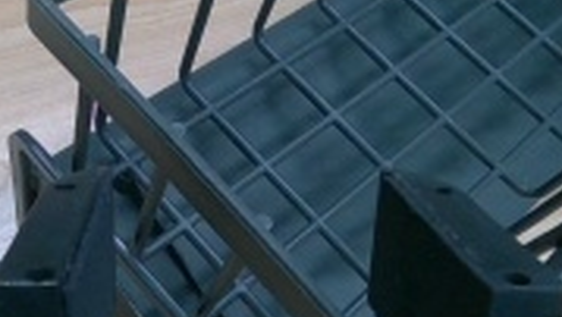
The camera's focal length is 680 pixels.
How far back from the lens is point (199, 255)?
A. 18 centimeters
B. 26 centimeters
A
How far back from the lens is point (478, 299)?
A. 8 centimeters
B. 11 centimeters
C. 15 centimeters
A
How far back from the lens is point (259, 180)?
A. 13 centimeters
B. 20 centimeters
B
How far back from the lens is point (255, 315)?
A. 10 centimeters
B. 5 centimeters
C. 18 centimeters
C
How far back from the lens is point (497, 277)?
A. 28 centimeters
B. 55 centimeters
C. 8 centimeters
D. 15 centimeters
C
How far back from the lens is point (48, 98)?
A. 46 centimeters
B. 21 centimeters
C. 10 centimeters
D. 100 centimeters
B
